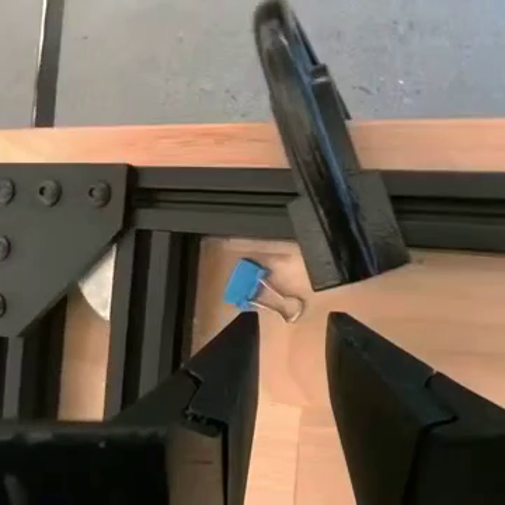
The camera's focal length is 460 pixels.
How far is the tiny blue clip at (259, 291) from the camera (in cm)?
14.6
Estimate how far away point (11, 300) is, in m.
0.156
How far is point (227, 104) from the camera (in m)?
1.071
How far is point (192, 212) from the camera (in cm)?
13.6
